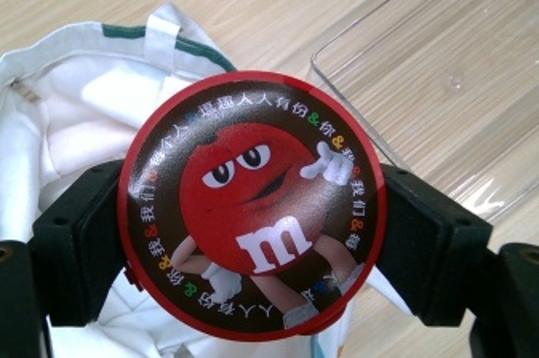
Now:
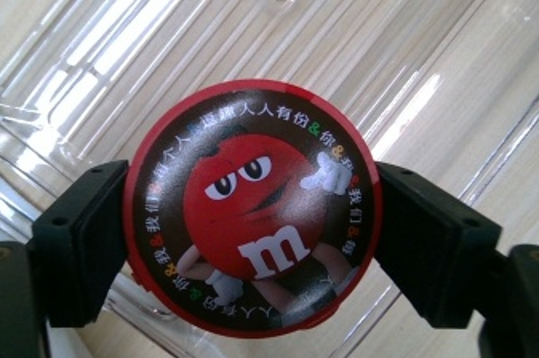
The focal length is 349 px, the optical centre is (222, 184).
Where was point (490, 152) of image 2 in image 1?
out of view
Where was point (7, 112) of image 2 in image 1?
hidden
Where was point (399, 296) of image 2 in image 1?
hidden
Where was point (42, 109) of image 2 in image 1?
hidden
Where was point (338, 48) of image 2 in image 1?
[480, 114]
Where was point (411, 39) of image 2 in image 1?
[523, 116]
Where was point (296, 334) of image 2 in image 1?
hidden
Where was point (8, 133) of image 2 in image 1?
hidden
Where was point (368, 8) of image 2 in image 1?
[500, 97]
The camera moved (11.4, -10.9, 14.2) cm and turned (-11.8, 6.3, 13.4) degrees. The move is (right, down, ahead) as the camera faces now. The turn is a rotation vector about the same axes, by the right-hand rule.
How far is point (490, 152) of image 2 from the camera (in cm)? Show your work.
Match in image 1: out of view, so can't triangulate
Depth by eye ≈ 17.3 cm
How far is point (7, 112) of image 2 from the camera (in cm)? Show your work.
Match in image 1: hidden, so can't triangulate
Depth by eye ≈ 15.8 cm
